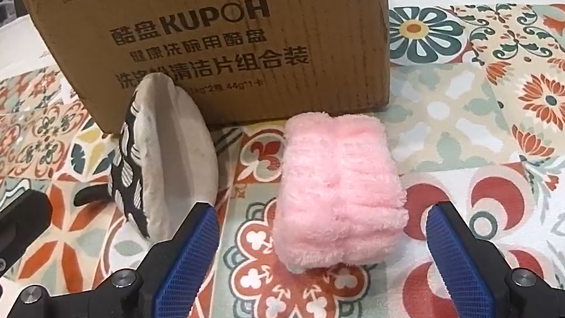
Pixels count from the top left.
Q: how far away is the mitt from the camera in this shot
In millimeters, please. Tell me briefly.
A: 177 millimetres or so.
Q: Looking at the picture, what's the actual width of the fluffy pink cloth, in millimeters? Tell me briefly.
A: It measures about 54 millimetres.
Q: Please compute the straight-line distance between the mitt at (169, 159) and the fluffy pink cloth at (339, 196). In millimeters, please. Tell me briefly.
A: That's roughly 98 millimetres.
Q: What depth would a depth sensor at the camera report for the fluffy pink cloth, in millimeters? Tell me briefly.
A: Somewhere near 139 millimetres.
